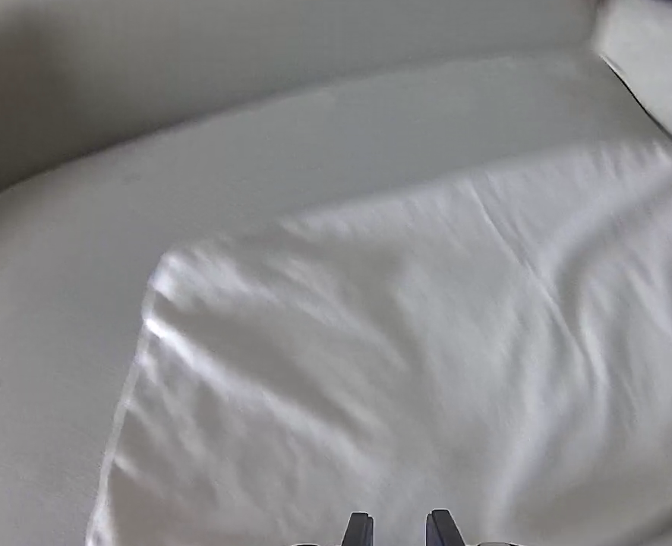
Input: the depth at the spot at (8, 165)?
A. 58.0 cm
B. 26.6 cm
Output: A
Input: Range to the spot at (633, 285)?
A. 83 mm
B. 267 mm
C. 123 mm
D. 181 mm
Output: B
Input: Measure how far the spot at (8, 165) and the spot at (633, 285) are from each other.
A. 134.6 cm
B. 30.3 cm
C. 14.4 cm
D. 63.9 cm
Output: D
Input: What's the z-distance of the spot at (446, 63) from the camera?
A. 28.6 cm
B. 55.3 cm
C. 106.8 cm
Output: B
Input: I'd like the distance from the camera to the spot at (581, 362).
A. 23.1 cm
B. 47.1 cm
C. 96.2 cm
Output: A
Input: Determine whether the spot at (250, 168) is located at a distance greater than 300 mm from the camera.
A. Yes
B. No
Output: A
